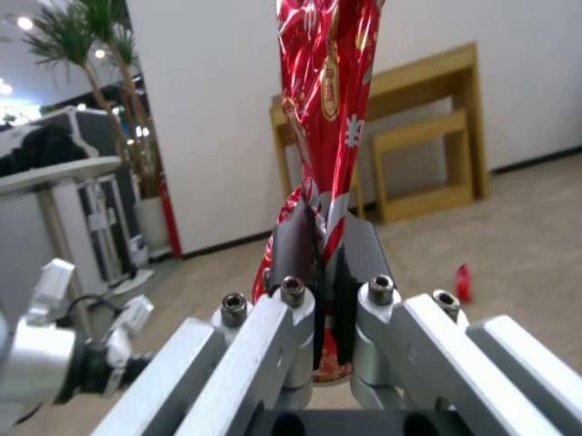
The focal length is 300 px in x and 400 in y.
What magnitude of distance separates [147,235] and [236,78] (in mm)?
1425

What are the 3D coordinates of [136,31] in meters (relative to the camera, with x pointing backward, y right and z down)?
(-2.467, -1.315, -1.173)

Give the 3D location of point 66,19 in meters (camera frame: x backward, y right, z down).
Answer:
(-2.118, -1.633, -1.075)

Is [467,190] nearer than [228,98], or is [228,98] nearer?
[467,190]

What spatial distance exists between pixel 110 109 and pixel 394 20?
2.53 metres

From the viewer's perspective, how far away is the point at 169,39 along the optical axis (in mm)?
2454

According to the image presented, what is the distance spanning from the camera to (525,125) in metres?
2.33

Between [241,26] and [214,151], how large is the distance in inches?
31.20

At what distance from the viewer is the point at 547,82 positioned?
89.83 inches

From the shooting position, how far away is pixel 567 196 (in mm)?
1655

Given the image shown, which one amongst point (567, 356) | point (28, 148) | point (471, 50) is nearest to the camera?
point (567, 356)

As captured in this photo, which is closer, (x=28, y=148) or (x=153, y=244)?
(x=28, y=148)

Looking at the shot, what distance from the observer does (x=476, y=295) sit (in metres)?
1.10

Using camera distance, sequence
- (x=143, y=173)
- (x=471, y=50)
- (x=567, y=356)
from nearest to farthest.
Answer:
(x=567, y=356), (x=471, y=50), (x=143, y=173)

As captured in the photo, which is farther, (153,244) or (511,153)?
(153,244)

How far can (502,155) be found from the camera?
2.38 metres

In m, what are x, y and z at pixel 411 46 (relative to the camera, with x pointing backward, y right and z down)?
(-2.353, 0.949, -1.028)

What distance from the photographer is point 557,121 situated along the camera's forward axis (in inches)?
90.76

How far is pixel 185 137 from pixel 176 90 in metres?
0.30

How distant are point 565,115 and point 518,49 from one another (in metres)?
0.54

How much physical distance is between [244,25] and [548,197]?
2279 millimetres

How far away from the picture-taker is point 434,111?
2385 mm

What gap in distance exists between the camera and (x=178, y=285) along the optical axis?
7.001 ft
